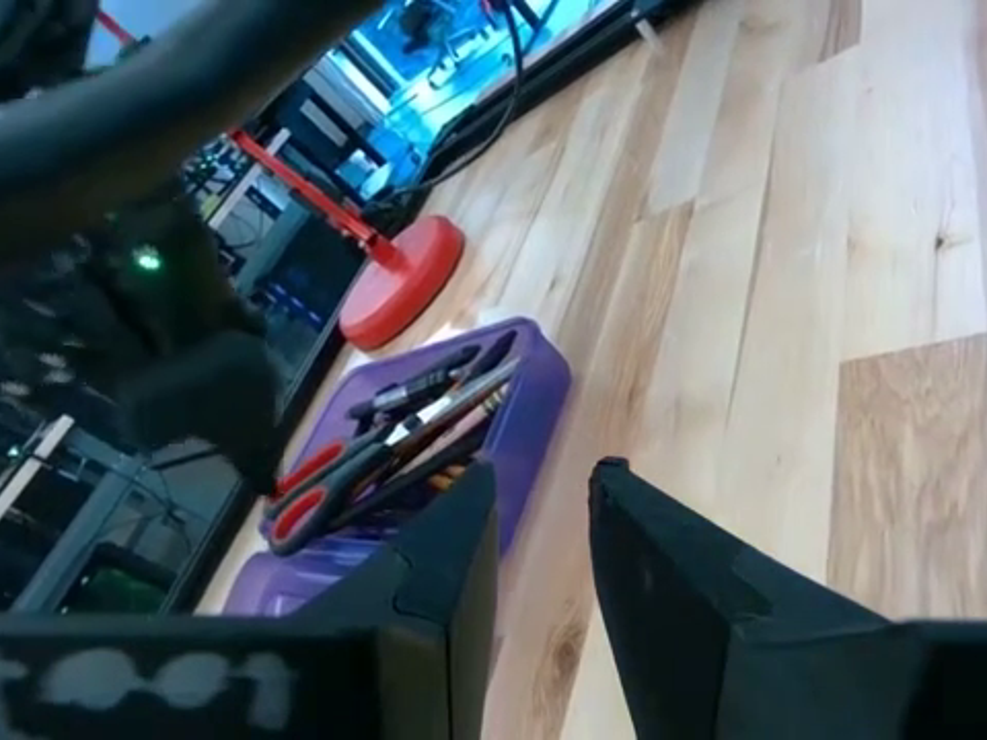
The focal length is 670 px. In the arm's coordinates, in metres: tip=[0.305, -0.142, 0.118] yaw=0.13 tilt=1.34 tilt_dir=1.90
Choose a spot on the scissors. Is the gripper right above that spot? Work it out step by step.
Scissors: pixel (364, 459)
Where the gripper would land: below the image
Offset right in the image: about -0.188 m
Offset up in the image: about 0.207 m
Image right, in the arm's axes = (cos(yaw), sin(yaw)) = (cos(0.13), sin(0.13)) = (0.992, 0.130)
Image up, in the arm's axes = (-sin(yaw), cos(yaw)) = (-0.130, 0.992)
Move = offset right * image right + offset up * image up = -0.188 * (0.992, 0.130) + 0.207 * (-0.130, 0.992) = (-0.213, 0.181) m
Target = tip + move = (0.305, -0.142) + (-0.213, 0.181) = (0.092, 0.039) m
Length of the move = sqrt((-0.213)^2 + 0.181^2) = 0.280 m
Lined up (within 0.02 m)? 0.280 >= 0.02, so no
